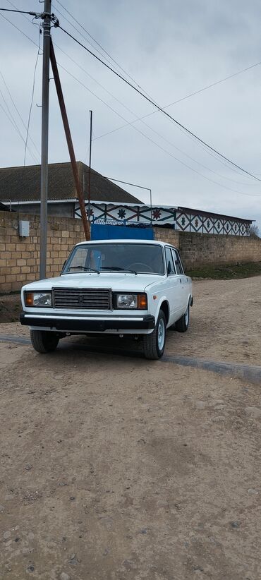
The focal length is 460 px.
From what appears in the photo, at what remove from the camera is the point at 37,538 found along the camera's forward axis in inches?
93.5

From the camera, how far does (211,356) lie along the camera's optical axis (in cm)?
582

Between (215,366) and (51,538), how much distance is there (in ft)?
10.4

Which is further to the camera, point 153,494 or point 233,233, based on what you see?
point 233,233

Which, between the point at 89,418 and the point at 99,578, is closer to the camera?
the point at 99,578

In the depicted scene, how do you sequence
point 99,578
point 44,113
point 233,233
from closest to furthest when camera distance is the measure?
point 99,578 < point 44,113 < point 233,233

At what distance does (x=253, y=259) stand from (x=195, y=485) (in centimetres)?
3446

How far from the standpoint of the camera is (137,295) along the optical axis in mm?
5062

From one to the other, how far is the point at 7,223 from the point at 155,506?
9670mm

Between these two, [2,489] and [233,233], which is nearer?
[2,489]

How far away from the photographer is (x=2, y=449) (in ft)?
11.0

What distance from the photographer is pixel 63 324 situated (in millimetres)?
5184

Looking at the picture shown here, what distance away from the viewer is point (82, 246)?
6555 millimetres

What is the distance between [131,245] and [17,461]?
3.82 m

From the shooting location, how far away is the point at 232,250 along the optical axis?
30.1m

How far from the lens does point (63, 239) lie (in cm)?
1382

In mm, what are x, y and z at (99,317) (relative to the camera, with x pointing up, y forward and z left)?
(-303, 5121, 351)

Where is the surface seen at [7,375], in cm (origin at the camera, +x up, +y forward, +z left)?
(-96, 511, 137)

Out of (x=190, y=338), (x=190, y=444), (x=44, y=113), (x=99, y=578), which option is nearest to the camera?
(x=99, y=578)

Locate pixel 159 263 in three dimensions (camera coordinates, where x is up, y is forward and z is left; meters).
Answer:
(0.36, 6.29, -0.39)

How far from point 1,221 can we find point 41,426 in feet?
27.1

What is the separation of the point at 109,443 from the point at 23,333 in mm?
4663

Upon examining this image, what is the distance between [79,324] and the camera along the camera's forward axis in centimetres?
513
